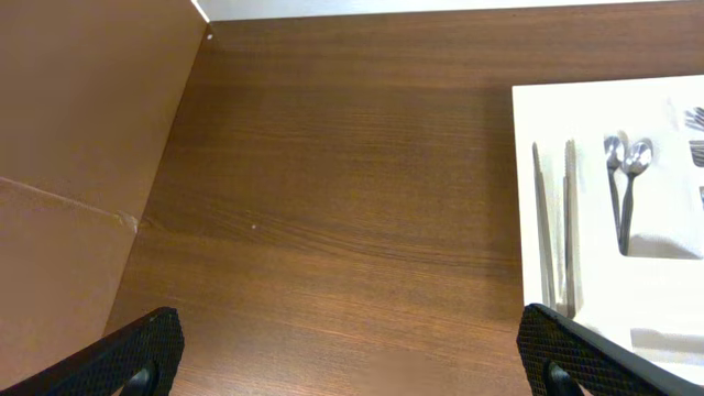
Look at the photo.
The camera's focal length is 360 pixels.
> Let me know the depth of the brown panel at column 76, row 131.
Estimated at 19in.
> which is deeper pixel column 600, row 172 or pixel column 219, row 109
The farther one is pixel column 219, row 109.
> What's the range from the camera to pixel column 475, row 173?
Depth: 19in.
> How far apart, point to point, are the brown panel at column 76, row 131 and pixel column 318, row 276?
15in or so.
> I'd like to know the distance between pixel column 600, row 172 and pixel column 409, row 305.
Approximately 11in.
